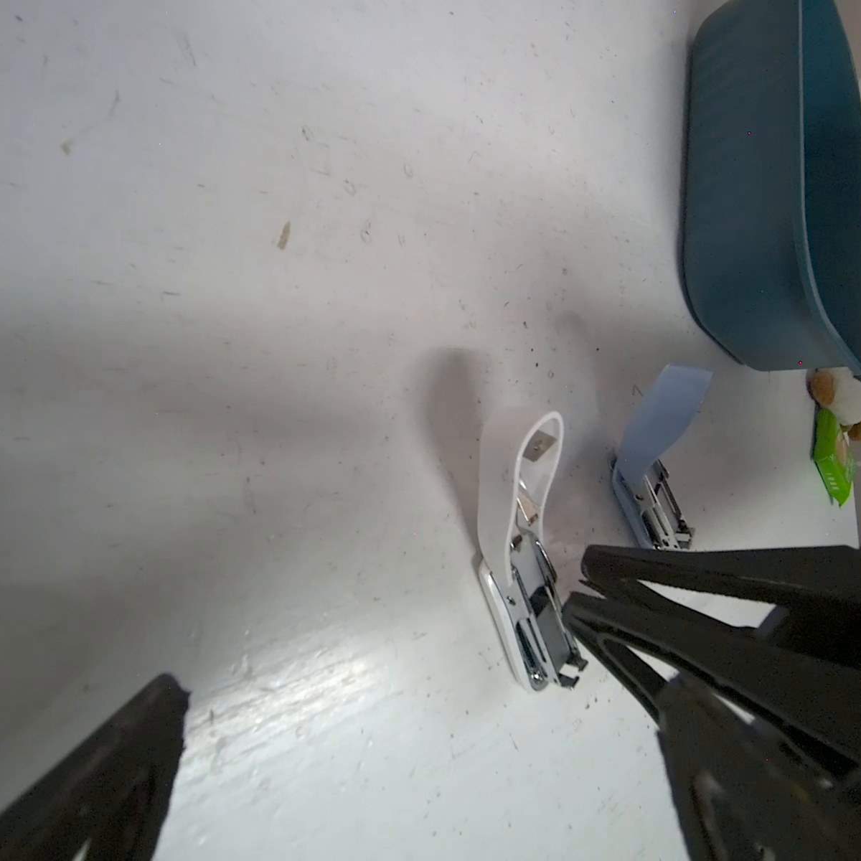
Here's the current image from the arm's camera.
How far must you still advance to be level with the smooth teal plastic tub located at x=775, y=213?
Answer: 20.9 centimetres
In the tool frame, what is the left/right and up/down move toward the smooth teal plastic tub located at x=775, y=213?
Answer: right: 19.0 centimetres / up: 6.4 centimetres
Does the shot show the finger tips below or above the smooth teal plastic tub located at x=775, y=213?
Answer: below
